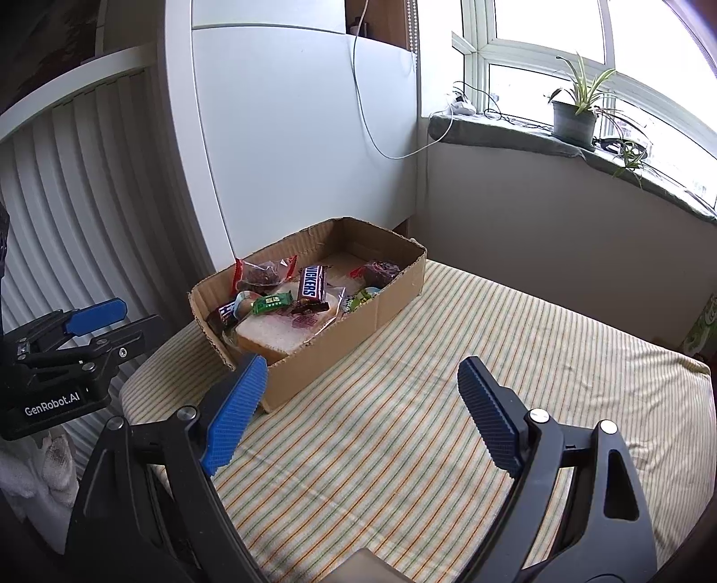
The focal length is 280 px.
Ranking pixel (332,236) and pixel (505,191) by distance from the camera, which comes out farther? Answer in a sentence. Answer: Pixel (505,191) is further away.
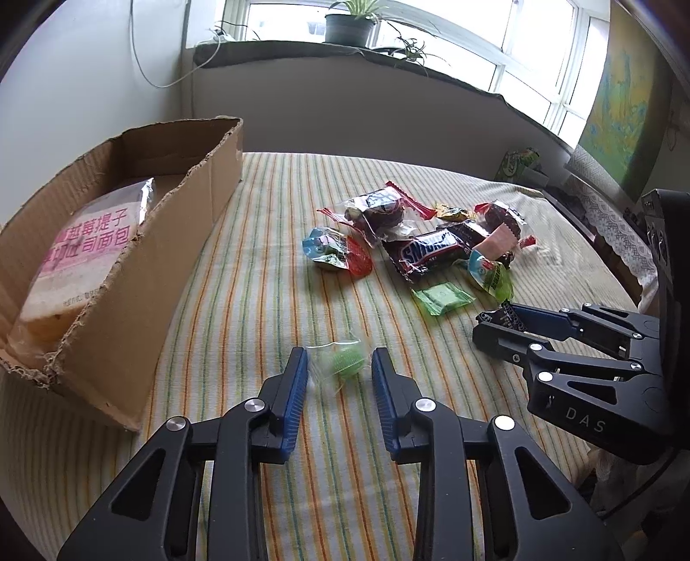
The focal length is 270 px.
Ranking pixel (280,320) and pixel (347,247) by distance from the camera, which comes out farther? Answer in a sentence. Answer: Pixel (347,247) is further away.
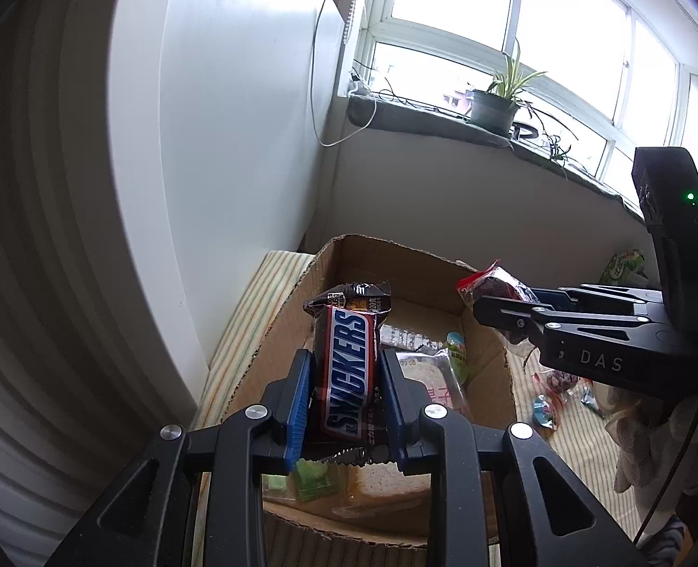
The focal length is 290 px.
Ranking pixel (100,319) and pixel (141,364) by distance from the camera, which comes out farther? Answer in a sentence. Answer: Pixel (141,364) is further away.
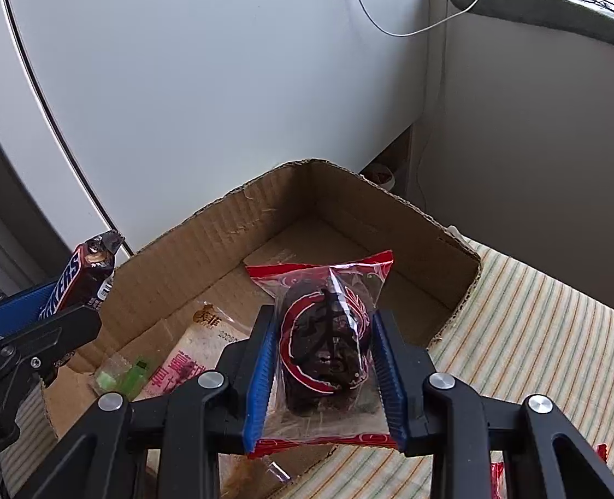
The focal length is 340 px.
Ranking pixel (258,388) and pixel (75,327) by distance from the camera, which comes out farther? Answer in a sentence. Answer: Pixel (75,327) is further away.
